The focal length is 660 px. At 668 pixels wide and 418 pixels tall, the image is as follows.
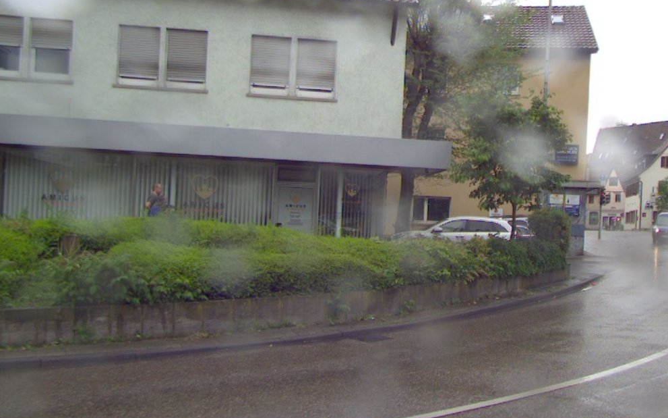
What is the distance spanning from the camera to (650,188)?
207 ft

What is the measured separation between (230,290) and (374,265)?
268cm

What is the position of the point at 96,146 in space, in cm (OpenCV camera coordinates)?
(-588, -148, 1687)

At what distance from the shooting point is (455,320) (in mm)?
12405

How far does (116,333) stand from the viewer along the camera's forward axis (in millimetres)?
8367

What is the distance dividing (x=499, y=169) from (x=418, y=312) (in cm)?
446

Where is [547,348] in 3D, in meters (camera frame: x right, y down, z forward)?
(5.45, 3.42, 16.53)

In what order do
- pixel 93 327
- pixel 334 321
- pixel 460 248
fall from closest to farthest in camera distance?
pixel 93 327, pixel 334 321, pixel 460 248

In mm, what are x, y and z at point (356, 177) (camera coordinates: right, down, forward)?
(638, -818, 18458)

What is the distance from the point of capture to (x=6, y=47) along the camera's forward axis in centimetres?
2050

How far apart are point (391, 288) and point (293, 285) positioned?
197cm

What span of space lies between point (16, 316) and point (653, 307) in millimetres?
10569

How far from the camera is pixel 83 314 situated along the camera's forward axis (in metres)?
8.15

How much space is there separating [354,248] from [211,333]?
3.15 metres

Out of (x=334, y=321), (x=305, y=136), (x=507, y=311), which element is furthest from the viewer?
(x=305, y=136)

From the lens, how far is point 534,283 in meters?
15.0

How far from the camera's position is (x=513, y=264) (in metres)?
13.9

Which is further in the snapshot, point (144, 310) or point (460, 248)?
point (460, 248)

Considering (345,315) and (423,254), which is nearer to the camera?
(345,315)

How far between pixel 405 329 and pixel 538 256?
18.4ft

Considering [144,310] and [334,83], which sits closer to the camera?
[144,310]

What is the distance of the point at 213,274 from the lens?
914 cm

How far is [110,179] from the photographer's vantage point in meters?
17.0
